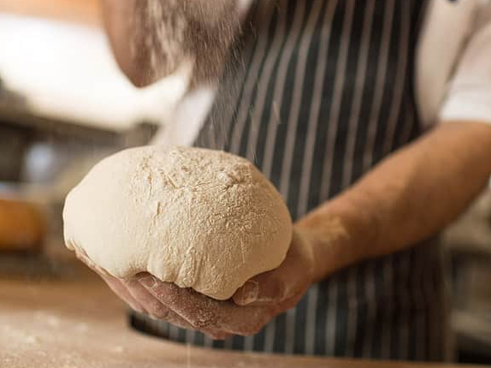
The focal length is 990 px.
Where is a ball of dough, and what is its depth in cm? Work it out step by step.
Pixel: (179, 218)
Edges: (66, 204), (290, 232)
Apparent span = sqrt((290 - 66)^2 + (232 - 204)^2) = 226 px
Actual span: about 21.0 cm
Distance = focal length * actual span / apparent span = 990 * 21.0 / 226 = 92.0 cm
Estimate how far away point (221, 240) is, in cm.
90.8
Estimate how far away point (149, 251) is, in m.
0.896
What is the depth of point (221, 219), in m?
0.916
